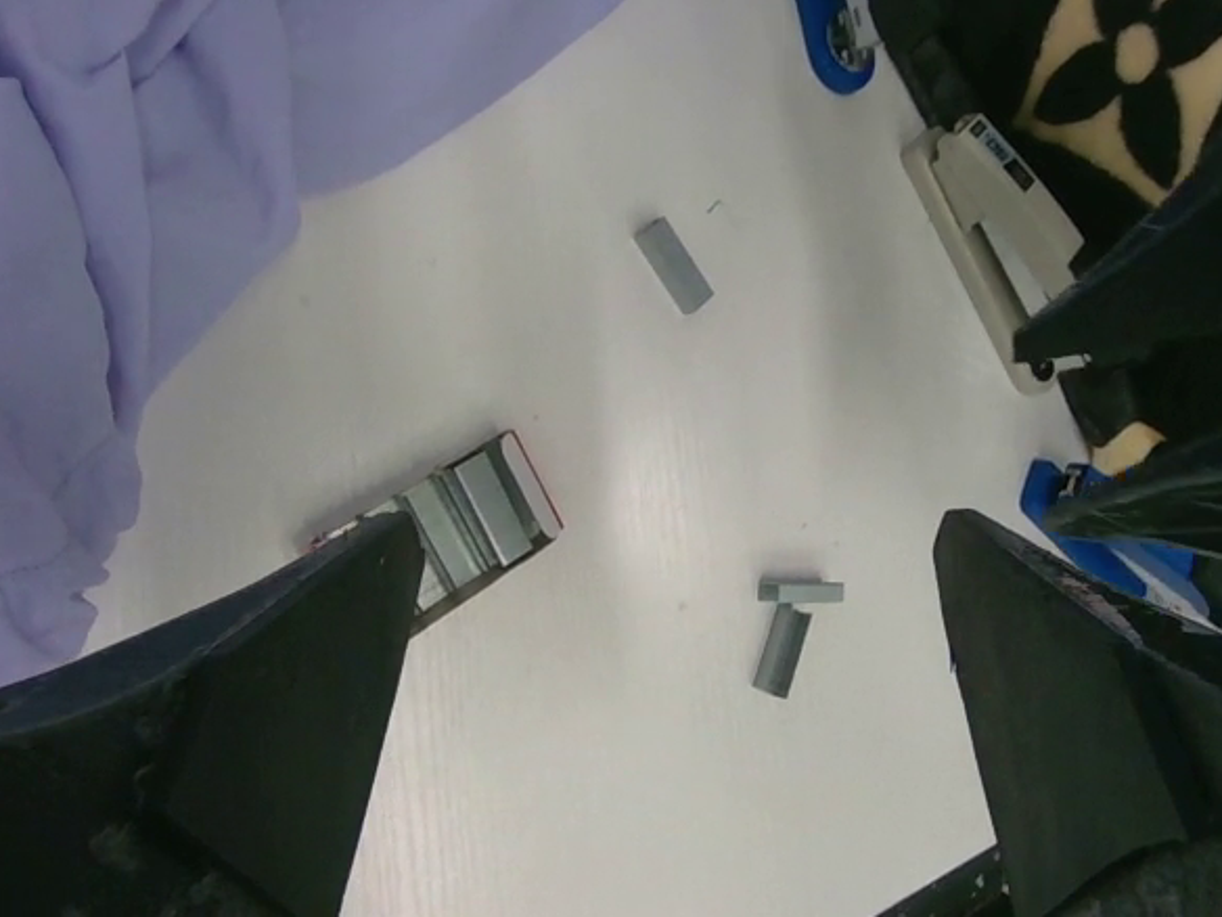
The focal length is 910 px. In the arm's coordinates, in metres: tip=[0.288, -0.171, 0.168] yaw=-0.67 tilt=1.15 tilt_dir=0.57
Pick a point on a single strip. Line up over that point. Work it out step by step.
Single strip: at (674, 266)
Where the gripper would land: (381, 546)
Error right in the image ≈ 0.104 m
Error up in the image ≈ 0.105 m
Image right, in the arm's axes = (cos(yaw), sin(yaw)) = (cos(-0.67), sin(-0.67)) = (0.784, -0.621)
Image up, in the arm's axes = (-sin(yaw), cos(yaw)) = (0.621, 0.784)
Move = error right × image right + error up × image up = 0.104 × (0.784, -0.621) + 0.105 × (0.621, 0.784) = (0.147, 0.018) m
Goal = tip + move = (0.288, -0.171) + (0.147, 0.018) = (0.435, -0.153) m
Length of the move = √(0.147² + 0.018²) = 0.148 m
Lined up to begin with (within 0.02 m)? 0.148 ≥ 0.02, so no
